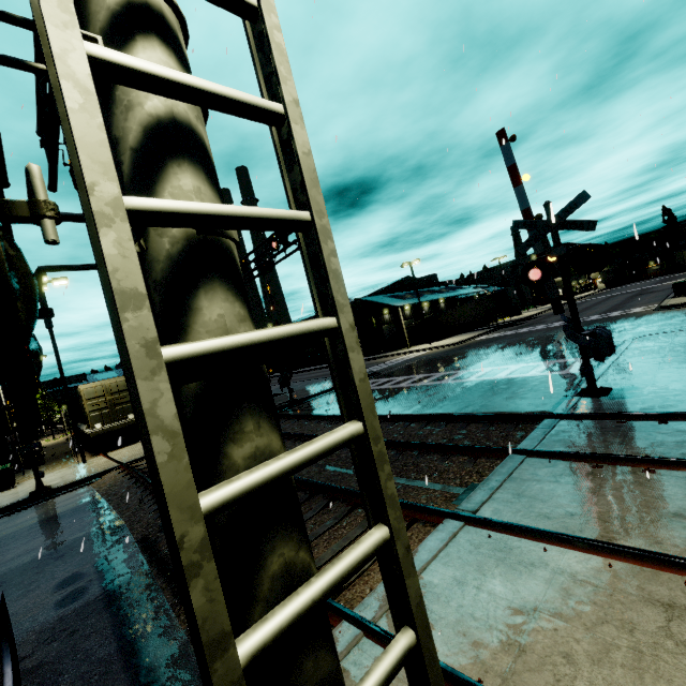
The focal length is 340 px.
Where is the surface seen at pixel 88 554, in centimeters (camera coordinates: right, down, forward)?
(-561, 466, 755)

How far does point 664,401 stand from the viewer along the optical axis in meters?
7.39

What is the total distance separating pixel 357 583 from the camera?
14.6 feet

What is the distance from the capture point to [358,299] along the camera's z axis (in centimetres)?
4656

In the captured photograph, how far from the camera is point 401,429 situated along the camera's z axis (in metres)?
10.6

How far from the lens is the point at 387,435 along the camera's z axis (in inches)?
406

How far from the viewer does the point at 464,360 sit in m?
22.6

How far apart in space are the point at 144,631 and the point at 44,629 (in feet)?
6.66

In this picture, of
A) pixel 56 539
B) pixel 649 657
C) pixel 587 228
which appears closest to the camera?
pixel 649 657

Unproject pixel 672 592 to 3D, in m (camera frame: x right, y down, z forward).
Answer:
(3.00, 2.26, 3.12)

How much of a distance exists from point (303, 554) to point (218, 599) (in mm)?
633

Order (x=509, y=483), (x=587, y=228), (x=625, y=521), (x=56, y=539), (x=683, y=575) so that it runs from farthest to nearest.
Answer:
1. (x=56, y=539)
2. (x=587, y=228)
3. (x=509, y=483)
4. (x=625, y=521)
5. (x=683, y=575)

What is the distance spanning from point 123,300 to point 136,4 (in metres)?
1.40

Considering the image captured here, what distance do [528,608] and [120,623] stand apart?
5527 millimetres

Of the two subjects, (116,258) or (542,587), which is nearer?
(116,258)

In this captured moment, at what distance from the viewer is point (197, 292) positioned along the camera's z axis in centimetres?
142

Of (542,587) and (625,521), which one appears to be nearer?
(542,587)

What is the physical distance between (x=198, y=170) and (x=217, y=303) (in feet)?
1.95

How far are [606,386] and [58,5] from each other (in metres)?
11.8

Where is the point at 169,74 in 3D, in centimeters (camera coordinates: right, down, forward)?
(-59, -92, 118)

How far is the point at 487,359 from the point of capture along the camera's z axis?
2070 cm

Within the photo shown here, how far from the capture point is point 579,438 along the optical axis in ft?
21.7
